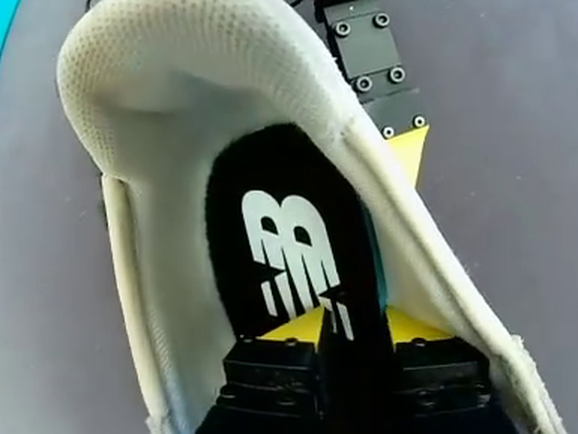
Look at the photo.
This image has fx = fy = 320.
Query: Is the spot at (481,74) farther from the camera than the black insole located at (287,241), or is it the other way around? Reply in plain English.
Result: Looks like the spot at (481,74).
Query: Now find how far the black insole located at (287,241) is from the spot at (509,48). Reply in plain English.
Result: The distance is about 7.0 inches.
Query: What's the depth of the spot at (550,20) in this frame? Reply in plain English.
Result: The camera is 5.5 inches from the spot at (550,20).
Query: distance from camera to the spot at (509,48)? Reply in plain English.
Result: It's 5.6 inches away.
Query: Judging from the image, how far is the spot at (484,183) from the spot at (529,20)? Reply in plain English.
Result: I get 5.4 inches.
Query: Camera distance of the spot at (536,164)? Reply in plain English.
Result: The spot at (536,164) sits about 5.3 inches away.
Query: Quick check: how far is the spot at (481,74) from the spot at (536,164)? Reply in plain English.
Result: Straight line: 2.4 inches.
